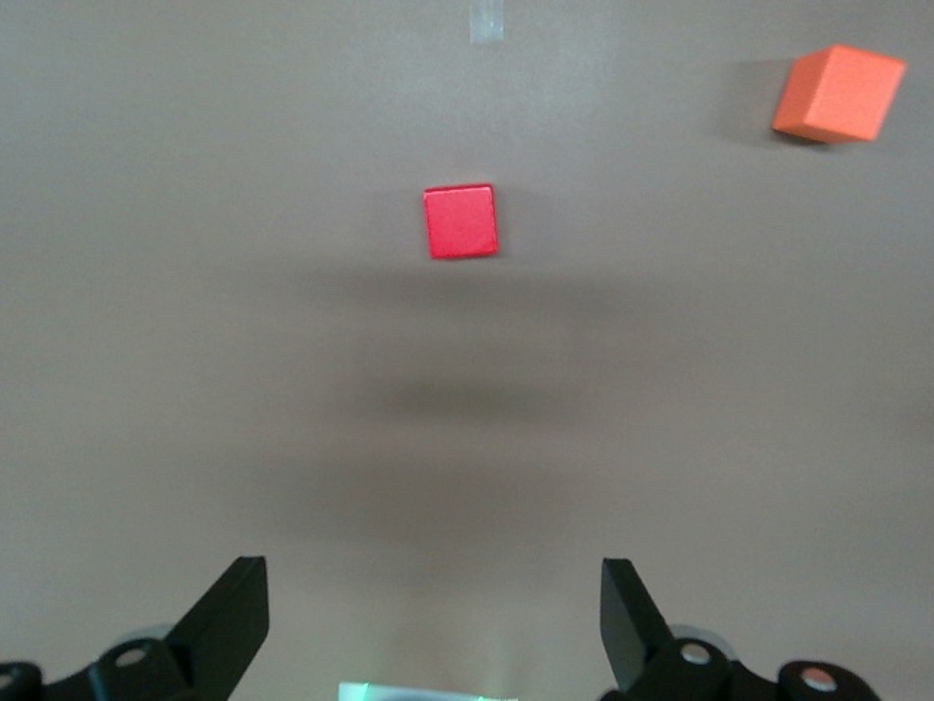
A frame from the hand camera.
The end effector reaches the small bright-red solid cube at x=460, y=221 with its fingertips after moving 0.2 centimeters right, 13.8 centimeters up and 25.5 centimeters forward.
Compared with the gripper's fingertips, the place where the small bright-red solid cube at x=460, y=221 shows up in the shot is higher.
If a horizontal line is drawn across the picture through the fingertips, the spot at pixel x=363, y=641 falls below it.
